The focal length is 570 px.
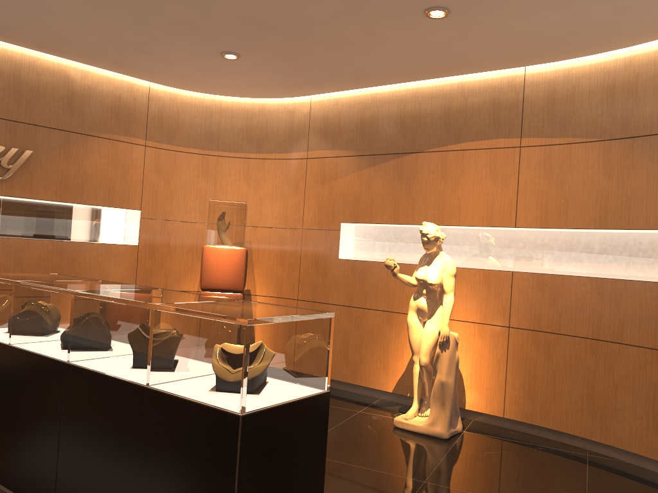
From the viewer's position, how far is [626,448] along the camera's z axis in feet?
14.7

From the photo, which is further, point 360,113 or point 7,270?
point 360,113

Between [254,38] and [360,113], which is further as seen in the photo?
[360,113]

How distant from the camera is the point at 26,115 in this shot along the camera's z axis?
5.68 m

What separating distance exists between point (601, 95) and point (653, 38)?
579mm

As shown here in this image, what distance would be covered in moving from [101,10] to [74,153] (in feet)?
6.40

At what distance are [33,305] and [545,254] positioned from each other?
405cm

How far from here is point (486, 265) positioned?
17.7 ft

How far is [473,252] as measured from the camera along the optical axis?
215 inches

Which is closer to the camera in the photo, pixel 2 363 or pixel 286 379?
pixel 286 379

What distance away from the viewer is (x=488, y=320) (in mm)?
5348

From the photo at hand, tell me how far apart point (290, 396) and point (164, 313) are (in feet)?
2.18

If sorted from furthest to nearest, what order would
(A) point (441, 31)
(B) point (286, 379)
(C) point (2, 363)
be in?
(A) point (441, 31) → (C) point (2, 363) → (B) point (286, 379)

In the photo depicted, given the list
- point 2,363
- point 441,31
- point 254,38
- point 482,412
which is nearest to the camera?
point 2,363

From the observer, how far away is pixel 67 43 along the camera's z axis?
211 inches

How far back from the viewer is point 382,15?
4.28 m

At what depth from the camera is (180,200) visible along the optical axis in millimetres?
6814

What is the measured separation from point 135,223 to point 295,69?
2550mm

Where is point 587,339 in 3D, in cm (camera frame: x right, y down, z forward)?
(217, 78, 478)

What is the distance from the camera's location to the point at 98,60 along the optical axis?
5.79 metres

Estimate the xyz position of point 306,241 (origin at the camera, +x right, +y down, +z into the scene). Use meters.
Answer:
(-0.26, -0.06, 6.64)

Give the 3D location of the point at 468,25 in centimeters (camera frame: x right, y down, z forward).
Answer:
(106, -169, 436)

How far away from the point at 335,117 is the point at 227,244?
189 centimetres
